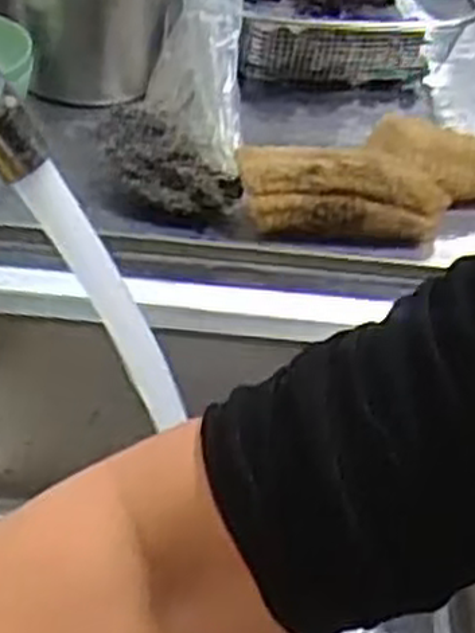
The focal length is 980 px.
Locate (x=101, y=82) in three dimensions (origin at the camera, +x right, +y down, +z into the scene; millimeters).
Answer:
(-118, -201, 887)

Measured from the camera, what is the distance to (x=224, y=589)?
0.273 m

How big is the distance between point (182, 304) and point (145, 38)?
0.286 meters

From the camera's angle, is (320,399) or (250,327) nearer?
(320,399)

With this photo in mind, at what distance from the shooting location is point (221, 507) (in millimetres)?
269

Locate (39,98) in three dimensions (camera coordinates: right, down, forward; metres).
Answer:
(-0.173, -0.188, 0.891)

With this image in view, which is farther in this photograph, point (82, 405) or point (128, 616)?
point (82, 405)

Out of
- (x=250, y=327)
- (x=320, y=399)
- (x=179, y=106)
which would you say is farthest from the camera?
(x=179, y=106)

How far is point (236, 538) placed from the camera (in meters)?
0.269

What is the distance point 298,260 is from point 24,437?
10.58 inches

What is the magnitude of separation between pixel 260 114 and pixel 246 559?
697 millimetres

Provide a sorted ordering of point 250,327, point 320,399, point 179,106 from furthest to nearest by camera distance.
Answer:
point 179,106, point 250,327, point 320,399

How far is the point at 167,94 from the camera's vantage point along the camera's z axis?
2.984 ft

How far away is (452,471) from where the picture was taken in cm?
25.4

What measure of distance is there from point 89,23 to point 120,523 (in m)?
0.646

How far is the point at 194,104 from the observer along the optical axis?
0.883m

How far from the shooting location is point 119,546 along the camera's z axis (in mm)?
277

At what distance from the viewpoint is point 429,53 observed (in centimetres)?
98.3

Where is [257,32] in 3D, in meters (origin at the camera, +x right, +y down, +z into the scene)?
(0.019, -0.261, 0.955)

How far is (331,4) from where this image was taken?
1133 millimetres

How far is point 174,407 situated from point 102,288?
0.195 feet

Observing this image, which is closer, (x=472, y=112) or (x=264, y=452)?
(x=264, y=452)

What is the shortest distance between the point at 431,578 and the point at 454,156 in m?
0.573
